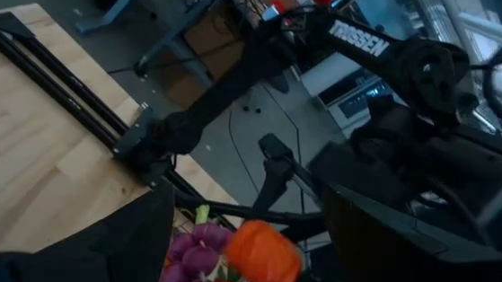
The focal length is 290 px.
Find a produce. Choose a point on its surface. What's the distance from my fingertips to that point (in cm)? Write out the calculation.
Where the fingertips would meet: at (252, 197), depth ~ 11.0 cm
Produce: at (262, 254), depth ~ 31.1 cm
Ahead = object depth - fingertip depth = 31.1 - 11.0 = 20.1 cm
Right of the fingertips ~ 3.0 cm
Down from the fingertips ~ 9.7 cm
Straight-line distance = sqrt(ahead**2 + right**2 + down**2) = sqrt(20.1**2 + 3.0**2 + 9.7**2) = 22.5 cm
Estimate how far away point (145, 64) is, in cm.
227.6
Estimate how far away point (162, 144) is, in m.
0.593
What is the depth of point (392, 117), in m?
0.307
